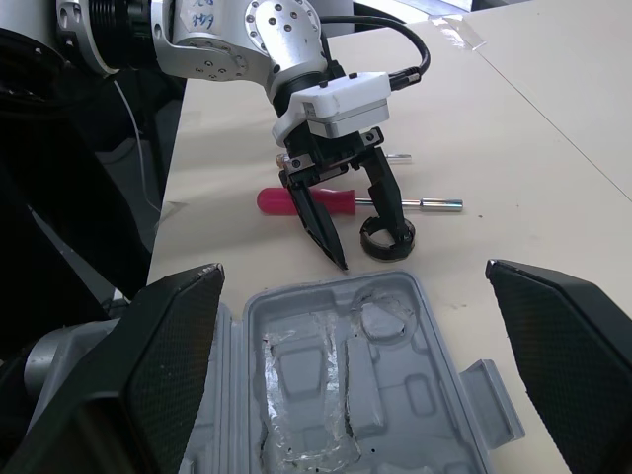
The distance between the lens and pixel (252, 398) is 230 millimeters.
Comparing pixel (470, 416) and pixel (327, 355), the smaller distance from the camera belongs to pixel (470, 416).
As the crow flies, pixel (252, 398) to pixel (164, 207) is 216 millimeters.
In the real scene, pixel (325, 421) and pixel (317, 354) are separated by 41 millimeters, point to point.
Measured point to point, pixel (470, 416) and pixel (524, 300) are 156 millimeters apart.
